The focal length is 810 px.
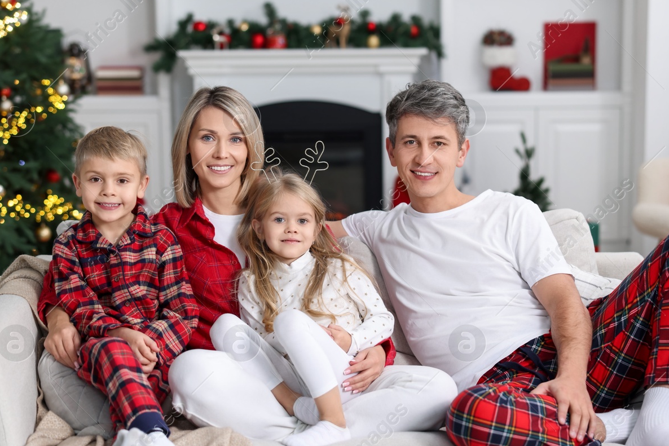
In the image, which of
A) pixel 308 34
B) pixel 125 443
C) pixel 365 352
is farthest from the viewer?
pixel 308 34

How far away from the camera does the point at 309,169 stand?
13.8 ft

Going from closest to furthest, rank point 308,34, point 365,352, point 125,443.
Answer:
point 125,443
point 365,352
point 308,34

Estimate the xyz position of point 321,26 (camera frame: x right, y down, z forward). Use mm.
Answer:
(-70, -1043, 4314)

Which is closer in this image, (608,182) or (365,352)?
(365,352)

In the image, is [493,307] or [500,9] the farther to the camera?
[500,9]

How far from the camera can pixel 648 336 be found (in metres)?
1.59

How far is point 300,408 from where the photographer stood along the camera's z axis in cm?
161

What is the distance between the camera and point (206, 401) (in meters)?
1.55

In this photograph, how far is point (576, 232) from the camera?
194cm

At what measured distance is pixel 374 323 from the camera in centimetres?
171

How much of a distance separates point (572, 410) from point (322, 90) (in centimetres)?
309

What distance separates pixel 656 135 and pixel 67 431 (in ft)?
11.4

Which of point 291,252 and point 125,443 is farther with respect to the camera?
point 291,252

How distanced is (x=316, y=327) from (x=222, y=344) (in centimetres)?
21

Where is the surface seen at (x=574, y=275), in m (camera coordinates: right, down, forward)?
(0.55, 0.12, 1.83)

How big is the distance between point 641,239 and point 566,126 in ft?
2.42

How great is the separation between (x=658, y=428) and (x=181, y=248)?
1036mm

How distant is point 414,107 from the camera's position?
5.75 feet

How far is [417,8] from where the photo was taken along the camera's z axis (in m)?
4.50

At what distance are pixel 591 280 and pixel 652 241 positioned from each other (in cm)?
268

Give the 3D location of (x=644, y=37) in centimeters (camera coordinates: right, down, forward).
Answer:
(163, -97, 422)

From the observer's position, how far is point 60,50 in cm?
434
